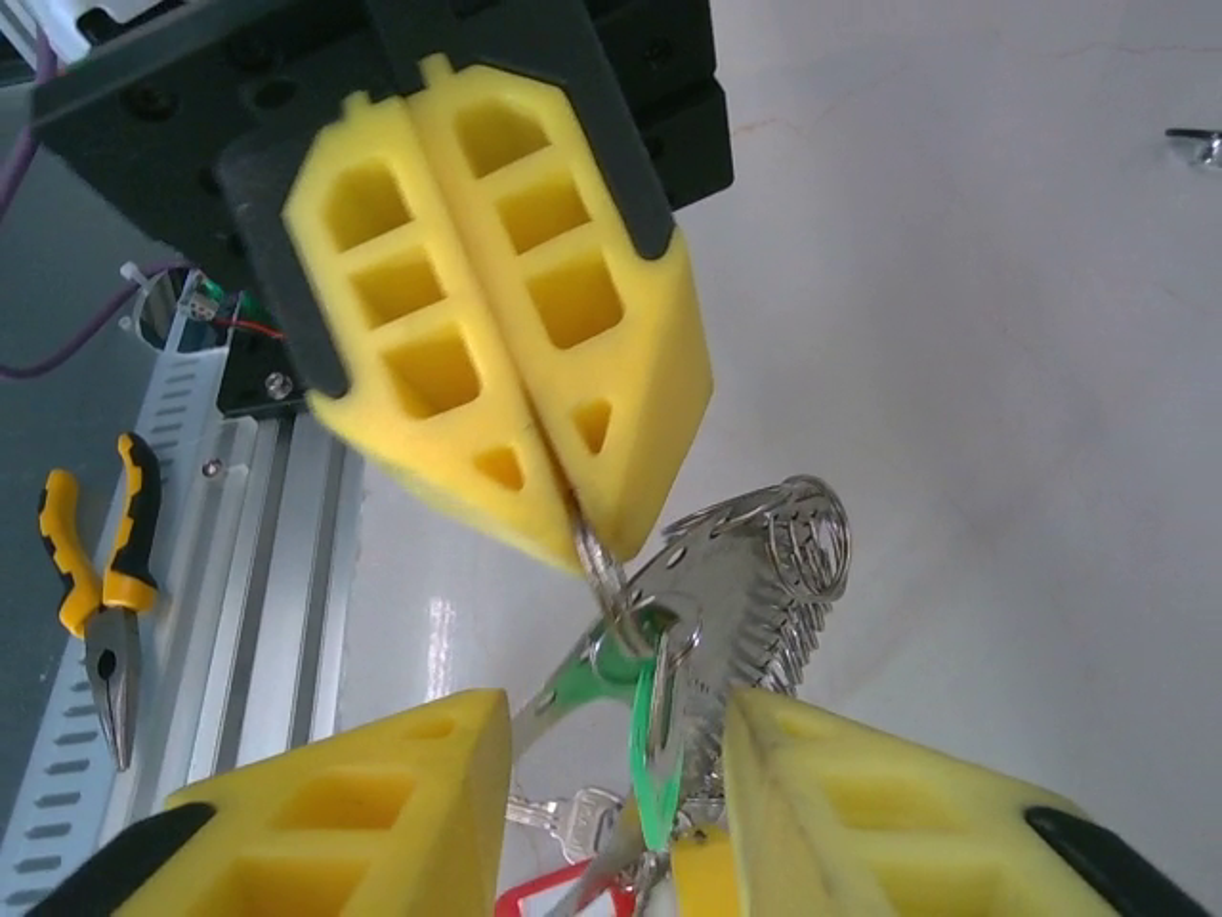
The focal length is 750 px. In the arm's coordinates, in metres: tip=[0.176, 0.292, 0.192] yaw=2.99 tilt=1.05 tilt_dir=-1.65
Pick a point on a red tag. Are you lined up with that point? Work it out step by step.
Red tag: at (562, 879)
Where the gripper would land if it went straight down: (683, 858)
Offset right in the image ≈ -0.040 m
Offset up in the image ≈ -0.006 m
Image right, in the arm's axes = (cos(yaw), sin(yaw)) = (cos(2.99), sin(2.99)) = (-0.989, 0.151)
Image up, in the arm's axes = (-sin(yaw), cos(yaw)) = (-0.151, -0.989)
Move = offset right · image right + offset up · image up = -0.040 · (-0.989, 0.151) + (-0.006) · (-0.151, -0.989) = (0.040, 0.000) m
Target = tip + move = (0.176, 0.292) + (0.040, 0.000) = (0.216, 0.292) m
Distance to move = √(0.040² + 0.000²) = 0.040 m
Lined up (within 0.02 m)? 0.040 ≥ 0.02, so no
